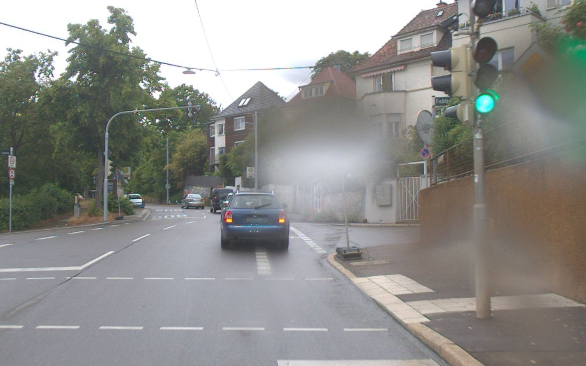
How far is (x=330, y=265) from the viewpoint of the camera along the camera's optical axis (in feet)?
43.3

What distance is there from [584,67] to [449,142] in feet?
22.4

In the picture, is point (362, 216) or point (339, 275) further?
point (362, 216)

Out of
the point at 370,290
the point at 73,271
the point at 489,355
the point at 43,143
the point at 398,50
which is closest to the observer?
the point at 489,355

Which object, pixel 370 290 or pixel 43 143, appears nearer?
pixel 370 290

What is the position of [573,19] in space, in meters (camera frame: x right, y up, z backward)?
(3.51, 1.95, -8.51)

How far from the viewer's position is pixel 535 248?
32.1 feet

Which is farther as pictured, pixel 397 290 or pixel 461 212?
pixel 461 212

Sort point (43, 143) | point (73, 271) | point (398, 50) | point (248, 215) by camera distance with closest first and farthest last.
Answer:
point (73, 271), point (248, 215), point (43, 143), point (398, 50)

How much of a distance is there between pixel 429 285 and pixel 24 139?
36.7m

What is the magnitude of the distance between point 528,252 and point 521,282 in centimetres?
54

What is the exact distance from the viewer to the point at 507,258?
10826mm

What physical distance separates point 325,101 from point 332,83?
2757 mm

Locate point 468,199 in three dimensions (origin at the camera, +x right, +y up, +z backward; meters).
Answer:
(3.28, -0.29, -12.59)

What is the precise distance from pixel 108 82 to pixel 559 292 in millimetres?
32097

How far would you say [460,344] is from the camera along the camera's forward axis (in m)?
6.25

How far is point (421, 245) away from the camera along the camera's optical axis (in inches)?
601

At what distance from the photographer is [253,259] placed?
45.4 feet

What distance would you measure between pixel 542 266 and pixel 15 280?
27.1 feet

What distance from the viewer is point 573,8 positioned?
27.9ft

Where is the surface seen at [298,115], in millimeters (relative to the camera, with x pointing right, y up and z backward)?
(589, 7454, -77909)

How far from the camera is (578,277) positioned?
8.56 meters

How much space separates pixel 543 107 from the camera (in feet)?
35.9
